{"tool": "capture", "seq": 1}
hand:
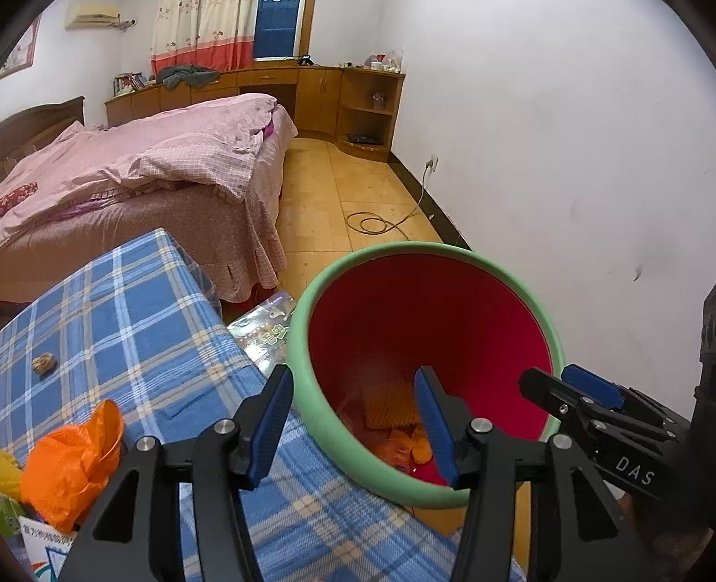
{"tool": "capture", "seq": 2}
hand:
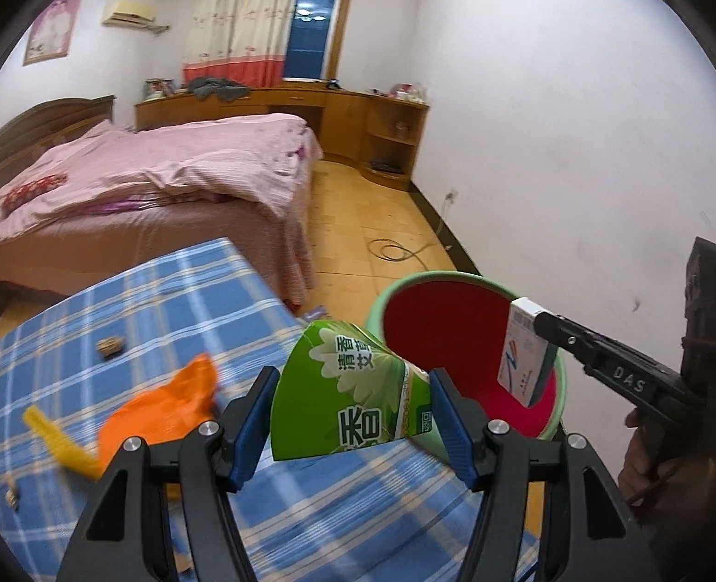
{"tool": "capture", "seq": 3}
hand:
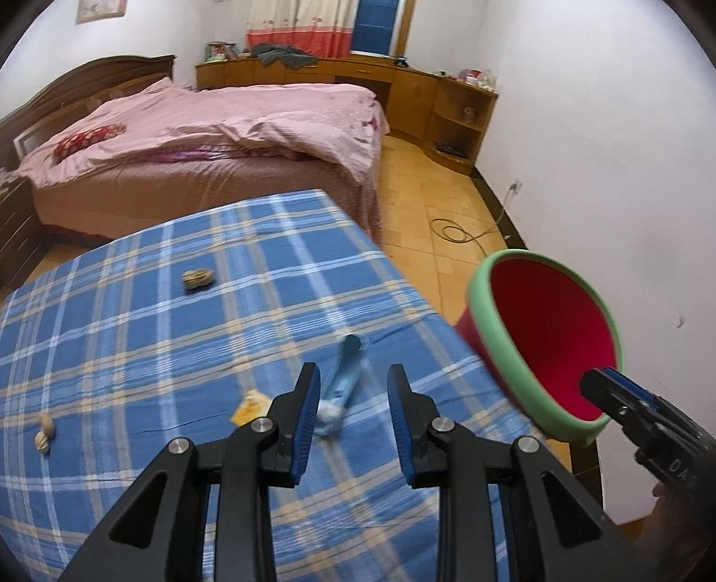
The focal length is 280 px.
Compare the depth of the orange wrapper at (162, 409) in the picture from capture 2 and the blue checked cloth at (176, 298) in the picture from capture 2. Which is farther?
the blue checked cloth

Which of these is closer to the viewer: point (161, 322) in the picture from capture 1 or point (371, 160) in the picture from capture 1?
point (161, 322) in the picture from capture 1

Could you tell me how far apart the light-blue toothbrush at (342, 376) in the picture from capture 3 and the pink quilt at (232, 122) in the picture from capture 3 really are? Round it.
35 inches

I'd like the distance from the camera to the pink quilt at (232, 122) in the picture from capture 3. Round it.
29 inches

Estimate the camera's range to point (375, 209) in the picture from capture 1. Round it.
62 inches

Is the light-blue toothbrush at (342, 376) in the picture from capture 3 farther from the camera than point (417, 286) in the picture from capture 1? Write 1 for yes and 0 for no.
0

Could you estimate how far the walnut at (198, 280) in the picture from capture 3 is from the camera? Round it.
9 inches

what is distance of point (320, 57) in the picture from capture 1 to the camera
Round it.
91 inches

